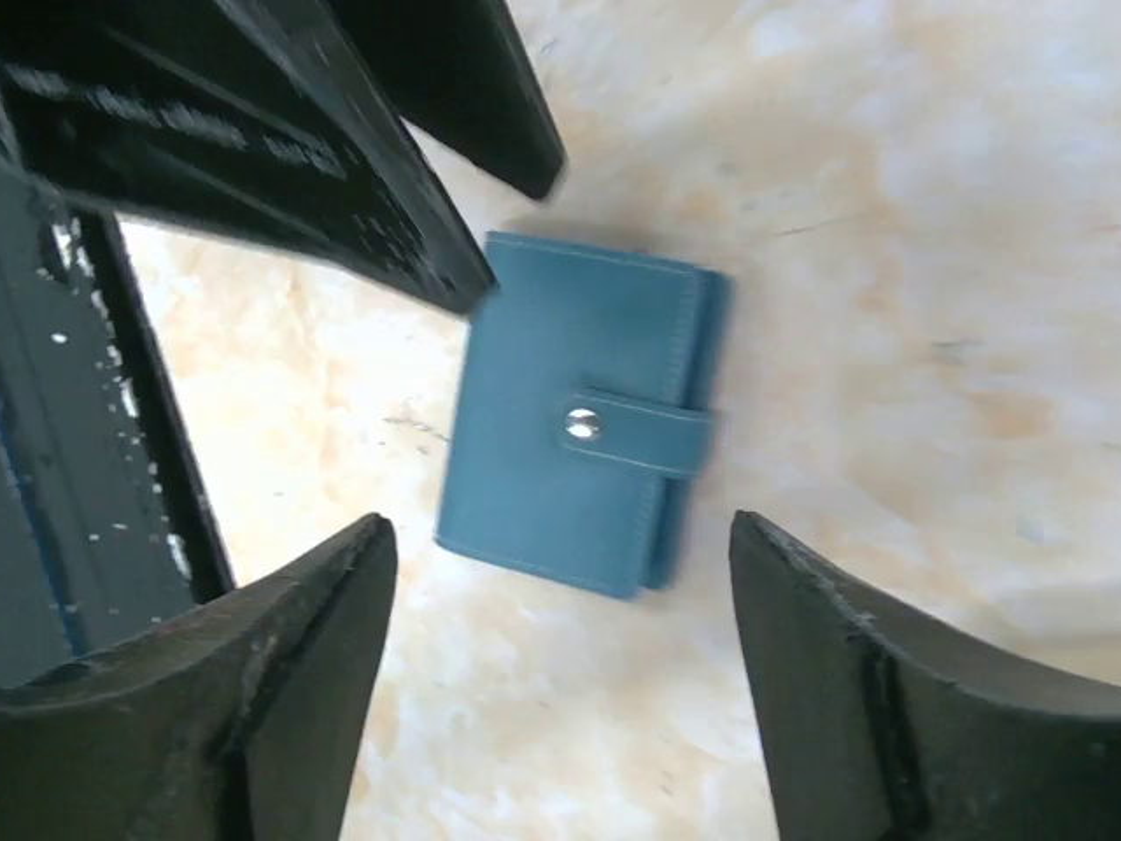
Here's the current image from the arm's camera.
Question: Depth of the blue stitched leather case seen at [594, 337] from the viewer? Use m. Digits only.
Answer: 0.229

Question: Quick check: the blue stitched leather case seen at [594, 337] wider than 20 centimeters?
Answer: no

